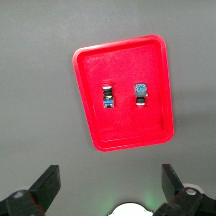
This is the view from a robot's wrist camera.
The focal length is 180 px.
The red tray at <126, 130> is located 422 mm from the end effector's fingertips.
